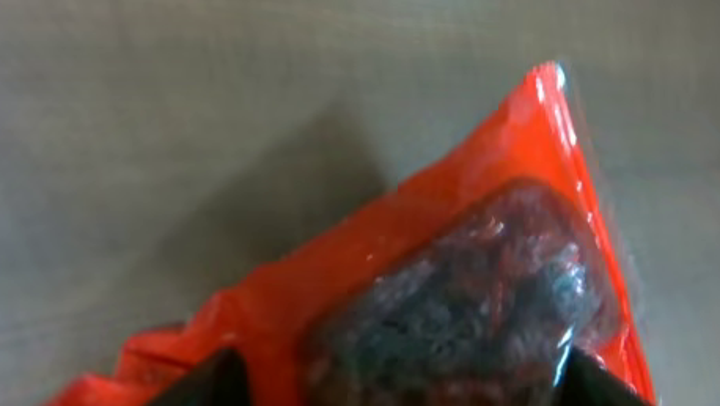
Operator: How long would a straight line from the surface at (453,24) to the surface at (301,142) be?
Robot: 2.7 inches
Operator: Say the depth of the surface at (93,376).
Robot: 3.9 inches
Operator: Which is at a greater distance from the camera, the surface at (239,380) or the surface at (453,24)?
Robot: The surface at (453,24)
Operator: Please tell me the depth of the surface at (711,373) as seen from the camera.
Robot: 8.0 inches
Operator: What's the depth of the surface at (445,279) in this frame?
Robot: 3.6 inches
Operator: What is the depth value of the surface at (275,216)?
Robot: 4.8 inches
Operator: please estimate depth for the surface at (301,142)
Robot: 5.0 inches
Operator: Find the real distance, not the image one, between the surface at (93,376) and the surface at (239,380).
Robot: 1.3 inches
